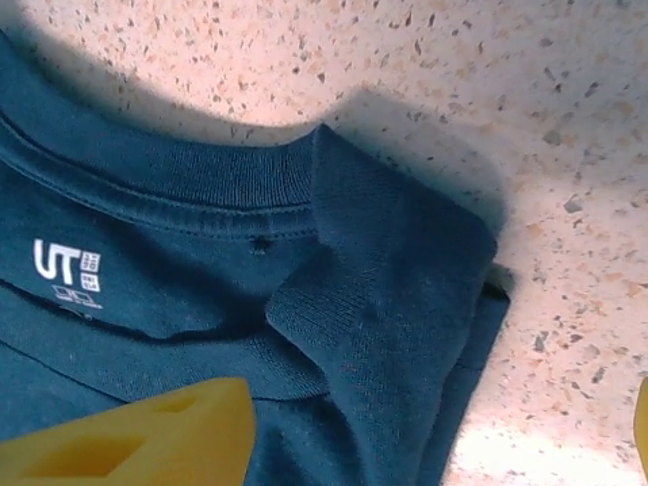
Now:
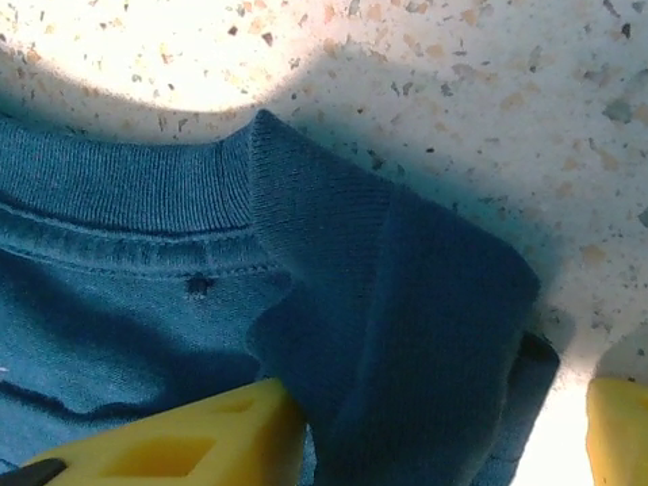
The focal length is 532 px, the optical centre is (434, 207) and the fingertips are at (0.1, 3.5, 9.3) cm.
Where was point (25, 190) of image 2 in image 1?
[129, 174]
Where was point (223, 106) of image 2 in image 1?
[283, 122]
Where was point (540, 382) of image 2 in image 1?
[496, 315]
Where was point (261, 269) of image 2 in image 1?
[308, 234]
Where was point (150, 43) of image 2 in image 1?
[231, 75]
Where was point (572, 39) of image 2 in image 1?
[525, 92]
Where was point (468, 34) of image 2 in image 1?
[460, 84]
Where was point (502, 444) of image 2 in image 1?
[470, 356]
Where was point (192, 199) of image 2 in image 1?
[261, 184]
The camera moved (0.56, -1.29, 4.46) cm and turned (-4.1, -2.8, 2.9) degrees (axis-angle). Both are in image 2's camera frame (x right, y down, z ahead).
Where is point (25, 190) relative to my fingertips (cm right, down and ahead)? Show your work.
In image 1: (129, 174)
Lens distortion: small
Without the rotation = (129, 174) rotated by (4.1, 2.8, -2.9) degrees = (159, 152)
Disparity in x = 159 - 25 = 134 px
Pixels from centre = 159 - 434 = -275 px
Depth = (focal length · move right - pixels from centre · move ahead) / disparity = (532 · 0.56 - (-275) · 4.46) / 134 = (297.92 - (-1226.5)) / 134 = 1524.42 / 134 = 11.4 cm
Right of the camera = (x - centre x) · depth / focal length = (25 - 434) · 11.4 / 532 = -8.8 cm
Down from the camera = (y - centre y) · depth / focal length = (190 - 207) · 11.4 / 532 = -0.4 cm
From the fingertips = (right, down, depth) - fingertips = (-8.8, -0.4, 11.4) - (0.1, 3.5, 9.3) = (-8.9, -3.9, 2.1) cm
If I closed now, would that point be between the fingertips? no
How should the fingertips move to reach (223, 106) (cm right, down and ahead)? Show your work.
In image 1: (283, 122)
Lens distortion: small
Without the rotation = (283, 122) rotated by (4.1, 2.8, -2.9) degrees = (304, 91)
Disparity in x = 304 - 223 = 81 px
Pixels from centre = 304 - 434 = -130 px
Depth = (focal length · move right - pixels from centre · move ahead) / disparity = (532 · 0.56 - (-130) · 4.46) / 81 = (297.92 - (-579.8)) / 81 = 877.72 / 81 = 10.8 cm
Right of the camera = (x - centre x) · depth / focal length = (223 - 434) · 10.8 / 532 = -4.3 cm
Down from the camera = (y - centre y) · depth / focal length = (106 - 207) · 10.8 / 532 = -2.1 cm
From the fingertips = (right, down, depth) - fingertips = (-4.3, -2.1, 10.8) - (0.1, 3.5, 9.3) = (-4.4, -5.6, 1.5) cm
If I closed now, would that point be between the fingertips? no
